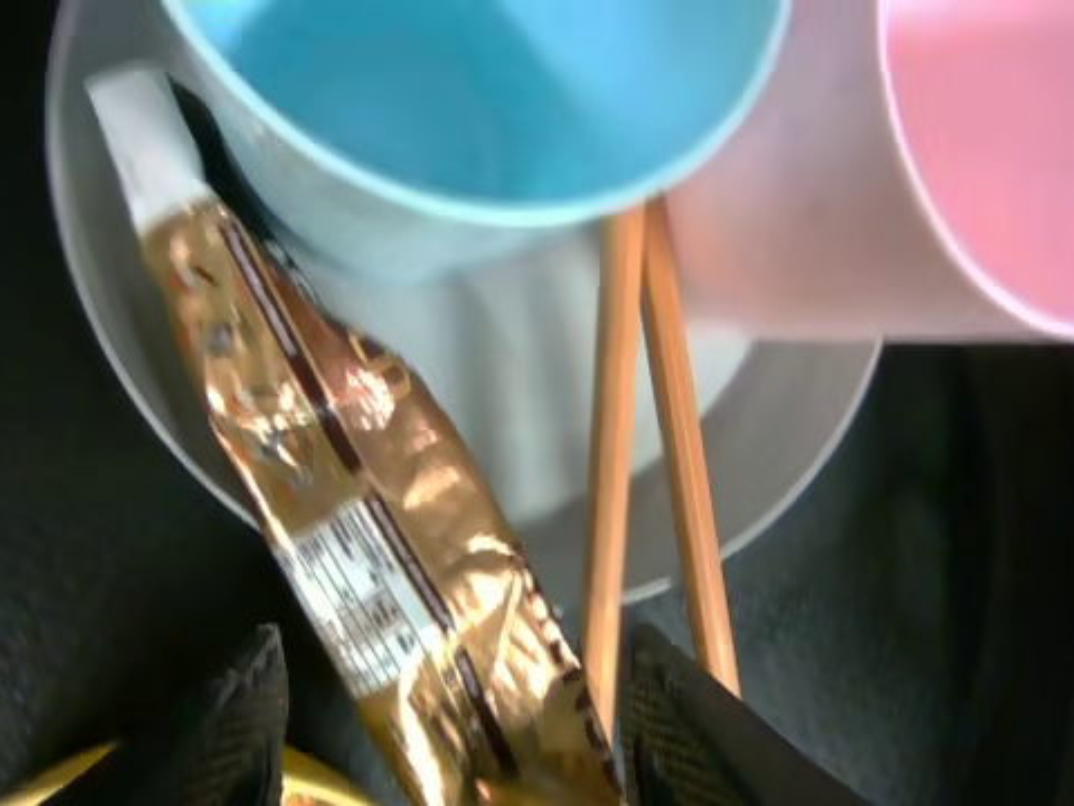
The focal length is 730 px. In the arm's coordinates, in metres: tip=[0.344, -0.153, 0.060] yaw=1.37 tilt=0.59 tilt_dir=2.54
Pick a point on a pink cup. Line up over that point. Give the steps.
Pink cup: pixel (1028, 157)
Going straight down, the gripper lands at: (416, 626)
Offset right in the picture ≈ 0.105 m
Offset up in the picture ≈ 0.082 m
Picture right, in the arm's axes = (cos(yaw), sin(yaw)) = (cos(1.37), sin(1.37)) = (0.199, 0.980)
Picture up, in the arm's axes = (-sin(yaw), cos(yaw)) = (-0.980, 0.199)
Move = offset right × picture right + offset up × picture up = 0.105 × (0.199, 0.980) + 0.082 × (-0.980, 0.199) = (-0.059, 0.119) m
Target = tip + move = (0.344, -0.153) + (-0.059, 0.119) = (0.285, -0.034) m
Length of the move = √((-0.059)² + 0.119²) = 0.133 m
Lined up before moving (within 0.02 m)? 0.133 ≥ 0.02, so no
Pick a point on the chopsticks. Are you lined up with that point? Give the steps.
Chopsticks: pixel (614, 448)
Going straight down, the gripper lands at: (416, 626)
Offset right in the picture ≈ 0.043 m
Offset up in the picture ≈ 0.029 m
Picture right, in the arm's axes = (cos(yaw), sin(yaw)) = (cos(1.37), sin(1.37)) = (0.199, 0.980)
Picture up, in the arm's axes = (-sin(yaw), cos(yaw)) = (-0.980, 0.199)
Move = offset right × picture right + offset up × picture up = 0.043 × (0.199, 0.980) + 0.029 × (-0.980, 0.199) = (-0.020, 0.048) m
Target = tip + move = (0.344, -0.153) + (-0.020, 0.048) = (0.324, -0.105) m
Length of the move = √((-0.020)² + 0.048²) = 0.052 m
Lined up (within 0.02 m)? 0.052 ≥ 0.02, so no
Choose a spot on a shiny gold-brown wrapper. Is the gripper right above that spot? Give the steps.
Shiny gold-brown wrapper: pixel (345, 471)
Going straight down, the gripper lands at: (416, 626)
Offset right in the picture ≈ -0.011 m
Offset up in the picture ≈ 0.024 m
Picture right, in the arm's axes = (cos(yaw), sin(yaw)) = (cos(1.37), sin(1.37)) = (0.199, 0.980)
Picture up, in the arm's axes = (-sin(yaw), cos(yaw)) = (-0.980, 0.199)
Move = offset right × picture right + offset up × picture up = -0.011 × (0.199, 0.980) + 0.024 × (-0.980, 0.199) = (-0.026, -0.006) m
Target = tip + move = (0.344, -0.153) + (-0.026, -0.006) = (0.318, -0.159) m
Length of the move = √((-0.026)² + (-0.006)²) = 0.027 m
Lined up (within 0.02 m)? 0.027 ≥ 0.02, so no
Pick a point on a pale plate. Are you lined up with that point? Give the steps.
Pale plate: pixel (748, 426)
Going straight down, the gripper lands at: (416, 626)
Offset right in the picture ≈ 0.091 m
Offset up in the picture ≈ 0.036 m
Picture right, in the arm's axes = (cos(yaw), sin(yaw)) = (cos(1.37), sin(1.37)) = (0.199, 0.980)
Picture up, in the arm's axes = (-sin(yaw), cos(yaw)) = (-0.980, 0.199)
Move = offset right × picture right + offset up × picture up = 0.091 × (0.199, 0.980) + 0.036 × (-0.980, 0.199) = (-0.017, 0.096) m
Target = tip + move = (0.344, -0.153) + (-0.017, 0.096) = (0.327, -0.057) m
Length of the move = √((-0.017)² + 0.096²) = 0.097 m
Lined up (within 0.02 m)? 0.097 ≥ 0.02, so no
